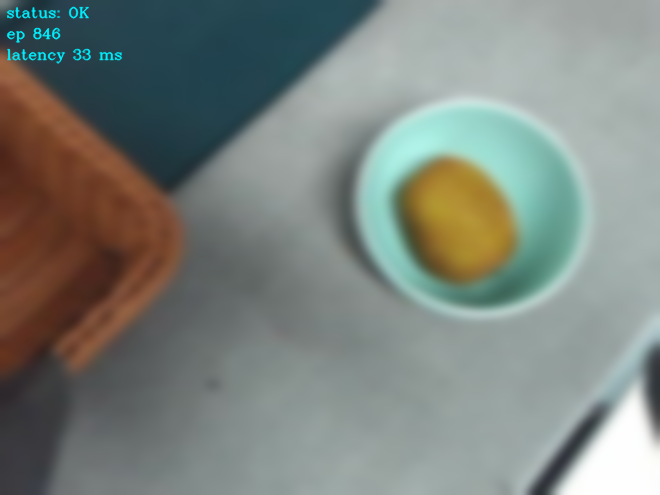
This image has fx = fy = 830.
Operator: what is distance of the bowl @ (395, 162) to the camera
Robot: 46.5 cm.
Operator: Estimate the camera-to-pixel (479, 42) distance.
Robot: 52.4 cm.
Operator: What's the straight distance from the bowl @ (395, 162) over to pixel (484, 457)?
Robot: 16.4 cm.
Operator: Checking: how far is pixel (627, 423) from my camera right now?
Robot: 44.6 cm.
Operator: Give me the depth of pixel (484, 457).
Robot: 43.7 cm.
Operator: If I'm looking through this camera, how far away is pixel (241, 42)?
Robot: 51.8 cm.
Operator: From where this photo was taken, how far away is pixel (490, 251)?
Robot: 43.8 cm.
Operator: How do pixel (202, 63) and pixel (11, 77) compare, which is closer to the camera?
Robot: Pixel (11, 77).
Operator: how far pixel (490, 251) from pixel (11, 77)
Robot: 26.6 cm.
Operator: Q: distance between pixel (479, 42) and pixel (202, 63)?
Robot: 17.7 cm.
